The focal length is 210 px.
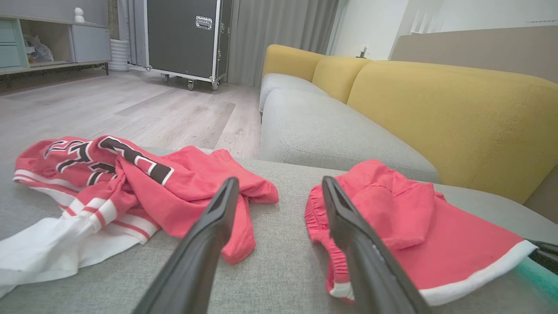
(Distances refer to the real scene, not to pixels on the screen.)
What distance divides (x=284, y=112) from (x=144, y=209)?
0.760 meters

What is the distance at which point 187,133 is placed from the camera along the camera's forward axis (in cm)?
134.7

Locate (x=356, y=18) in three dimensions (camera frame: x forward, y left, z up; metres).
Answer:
(2.389, -0.884, 1.699)

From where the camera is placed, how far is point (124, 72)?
2.541 m

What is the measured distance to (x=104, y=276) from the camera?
161 millimetres

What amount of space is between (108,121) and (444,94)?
175.4cm

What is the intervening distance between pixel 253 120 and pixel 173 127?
2.271 ft

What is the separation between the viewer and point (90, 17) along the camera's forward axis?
226.4cm

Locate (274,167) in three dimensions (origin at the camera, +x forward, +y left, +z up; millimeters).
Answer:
(392, 9, -1)

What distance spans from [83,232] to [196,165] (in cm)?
15.9

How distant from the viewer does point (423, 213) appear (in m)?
0.276

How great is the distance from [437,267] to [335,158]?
41.7 centimetres

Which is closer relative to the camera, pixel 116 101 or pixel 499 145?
pixel 499 145

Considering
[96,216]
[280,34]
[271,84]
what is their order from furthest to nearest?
[280,34] > [271,84] > [96,216]

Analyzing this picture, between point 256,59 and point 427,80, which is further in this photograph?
point 256,59

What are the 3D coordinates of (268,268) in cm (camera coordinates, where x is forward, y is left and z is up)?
(19.4, 1.0, -9.4)

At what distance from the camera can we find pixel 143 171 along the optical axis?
0.679ft

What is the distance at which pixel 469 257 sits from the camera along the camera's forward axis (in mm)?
225

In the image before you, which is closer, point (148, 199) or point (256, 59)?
point (148, 199)

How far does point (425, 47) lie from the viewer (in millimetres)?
1325

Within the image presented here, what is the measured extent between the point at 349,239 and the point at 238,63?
12.145 ft

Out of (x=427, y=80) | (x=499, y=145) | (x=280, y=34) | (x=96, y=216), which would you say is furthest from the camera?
(x=280, y=34)

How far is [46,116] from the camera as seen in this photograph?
46.66 inches
